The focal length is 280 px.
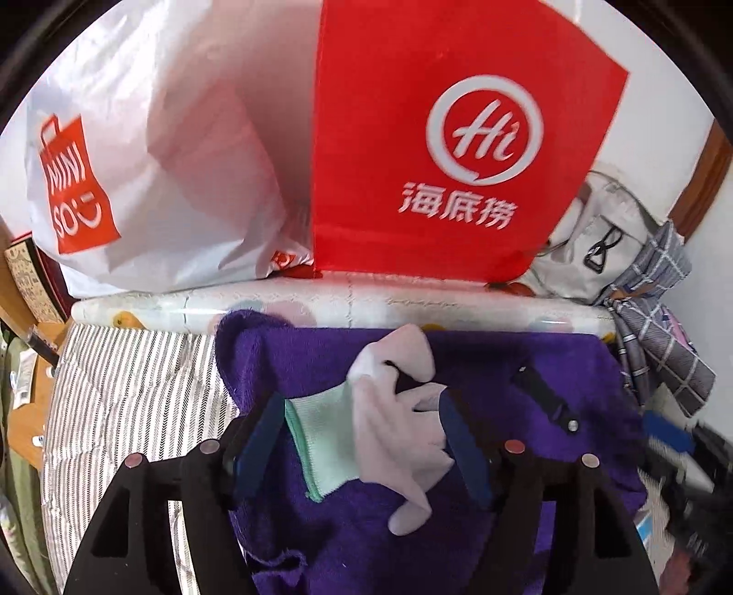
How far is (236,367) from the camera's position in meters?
0.166

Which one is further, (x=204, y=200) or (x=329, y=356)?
(x=329, y=356)

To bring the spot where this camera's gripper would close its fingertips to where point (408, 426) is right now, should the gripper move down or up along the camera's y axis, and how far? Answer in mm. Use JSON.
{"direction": "down", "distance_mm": 24}

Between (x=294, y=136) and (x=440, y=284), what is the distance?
0.191m

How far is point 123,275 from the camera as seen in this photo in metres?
0.150

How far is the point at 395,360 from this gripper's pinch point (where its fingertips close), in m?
0.042

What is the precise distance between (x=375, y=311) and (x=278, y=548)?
0.167 meters

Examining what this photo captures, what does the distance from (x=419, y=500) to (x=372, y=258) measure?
0.632 feet

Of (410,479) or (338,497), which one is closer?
(410,479)

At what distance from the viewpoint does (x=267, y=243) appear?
0.221 metres

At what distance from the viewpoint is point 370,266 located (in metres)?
0.252

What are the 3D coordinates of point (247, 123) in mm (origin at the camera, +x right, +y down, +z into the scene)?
(-80, -136, 151)

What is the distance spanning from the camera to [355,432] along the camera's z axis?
13.9 centimetres

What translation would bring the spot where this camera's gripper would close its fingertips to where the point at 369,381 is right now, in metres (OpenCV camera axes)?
(0.005, 0.001, 0.026)

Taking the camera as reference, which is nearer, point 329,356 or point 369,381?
point 369,381

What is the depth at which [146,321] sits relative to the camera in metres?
0.178

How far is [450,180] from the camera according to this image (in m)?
0.178

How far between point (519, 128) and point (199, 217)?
0.219m

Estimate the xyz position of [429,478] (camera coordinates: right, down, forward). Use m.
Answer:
(0.039, 0.093, 0.140)

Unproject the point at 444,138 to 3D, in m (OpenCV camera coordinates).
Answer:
(0.054, -0.116, 0.151)

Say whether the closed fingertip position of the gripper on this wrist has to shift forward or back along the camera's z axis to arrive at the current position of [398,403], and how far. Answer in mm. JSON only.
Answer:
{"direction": "forward", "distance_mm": 20}

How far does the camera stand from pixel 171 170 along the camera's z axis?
4.26 inches

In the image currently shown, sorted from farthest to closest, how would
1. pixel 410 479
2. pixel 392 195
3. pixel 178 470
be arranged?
pixel 392 195 → pixel 410 479 → pixel 178 470

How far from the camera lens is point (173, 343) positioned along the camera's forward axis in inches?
7.88

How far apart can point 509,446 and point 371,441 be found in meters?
0.078

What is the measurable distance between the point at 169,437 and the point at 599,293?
47.2 cm

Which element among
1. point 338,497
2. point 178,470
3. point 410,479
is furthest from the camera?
point 338,497
